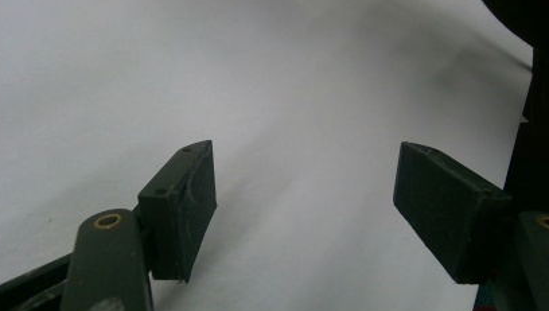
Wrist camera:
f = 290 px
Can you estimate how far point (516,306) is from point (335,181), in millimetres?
109
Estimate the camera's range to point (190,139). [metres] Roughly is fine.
0.15
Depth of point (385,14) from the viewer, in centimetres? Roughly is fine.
26
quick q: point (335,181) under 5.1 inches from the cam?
No.
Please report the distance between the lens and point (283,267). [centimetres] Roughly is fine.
14
